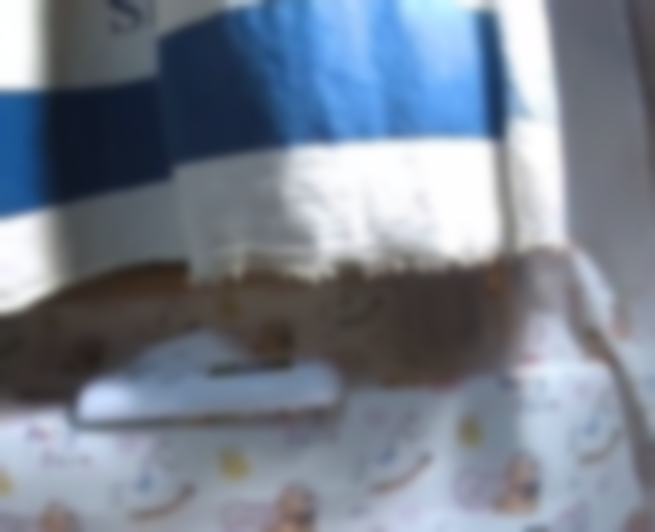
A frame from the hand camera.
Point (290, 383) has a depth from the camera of 11 inches.
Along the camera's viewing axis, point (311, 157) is 9 inches out.
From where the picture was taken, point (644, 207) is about 14 inches away.
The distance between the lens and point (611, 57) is 14 inches.
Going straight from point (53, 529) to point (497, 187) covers 11 inches.
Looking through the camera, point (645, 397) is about 12 inches away.
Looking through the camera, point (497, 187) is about 10 inches away.
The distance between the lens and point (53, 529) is 11 inches.
